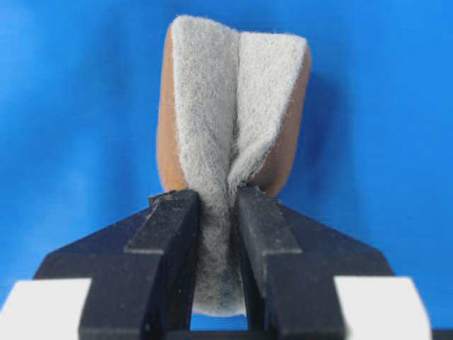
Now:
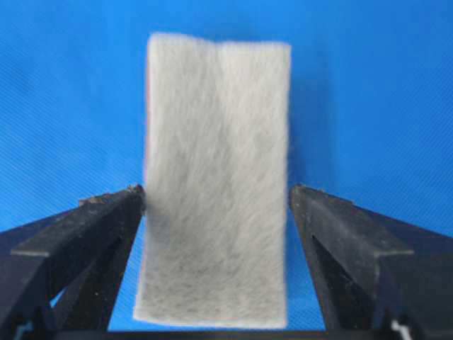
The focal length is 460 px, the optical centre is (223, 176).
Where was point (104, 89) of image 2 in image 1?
[373, 40]
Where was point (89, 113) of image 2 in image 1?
[354, 64]
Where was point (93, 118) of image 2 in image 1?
[357, 69]
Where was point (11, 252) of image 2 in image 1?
on the gripper
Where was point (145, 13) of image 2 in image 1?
out of view
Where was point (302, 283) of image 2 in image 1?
out of view
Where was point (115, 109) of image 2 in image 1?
[383, 63]
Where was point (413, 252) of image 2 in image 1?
on the gripper
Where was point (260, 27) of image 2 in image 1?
out of view
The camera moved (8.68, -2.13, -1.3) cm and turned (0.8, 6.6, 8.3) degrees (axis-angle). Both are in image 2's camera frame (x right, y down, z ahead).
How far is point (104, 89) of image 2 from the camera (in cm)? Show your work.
Match in image 1: (373, 40)
Lens distortion: small
With the camera's turn undone = (373, 40) rotated by (-0.8, -6.6, -8.3) degrees = (296, 35)
Disparity in x = 296 − 104 = 192 px
Pixels from centre = 296 − 223 = 73 px
Depth = (focal length × move right − pixels from centre × move ahead) / disparity = (460 × 8.68 − 73 × (-1.3)) / 192 = (3992.8 − (-94.9)) / 192 = 4087.7 / 192 = 21.3 cm
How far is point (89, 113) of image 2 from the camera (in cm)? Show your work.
Match in image 1: (354, 64)
Lens distortion: small
With the camera's turn undone = (354, 64) rotated by (-0.8, -6.6, -8.3) degrees = (282, 60)
Disparity in x = 282 − 89 = 193 px
Pixels from centre = 282 − 223 = 59 px
Depth = (focal length × move right − pixels from centre × move ahead) / disparity = (460 × 8.68 − 59 × (-1.3)) / 193 = (3992.8 − (-76.7)) / 193 = 4069.5 / 193 = 21.1 cm
